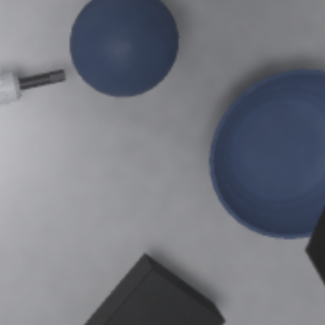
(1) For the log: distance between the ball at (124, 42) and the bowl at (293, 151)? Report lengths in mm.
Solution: Roughly 163 mm in a straight line.
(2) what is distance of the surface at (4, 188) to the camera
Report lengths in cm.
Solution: I'd say 38.1 cm.
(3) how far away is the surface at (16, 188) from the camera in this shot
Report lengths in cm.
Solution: The depth is 38.3 cm.
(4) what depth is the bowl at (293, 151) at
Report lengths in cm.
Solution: Somewhere near 41.8 cm.
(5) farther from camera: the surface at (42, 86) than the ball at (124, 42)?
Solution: yes
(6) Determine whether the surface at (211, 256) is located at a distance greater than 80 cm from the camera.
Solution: no
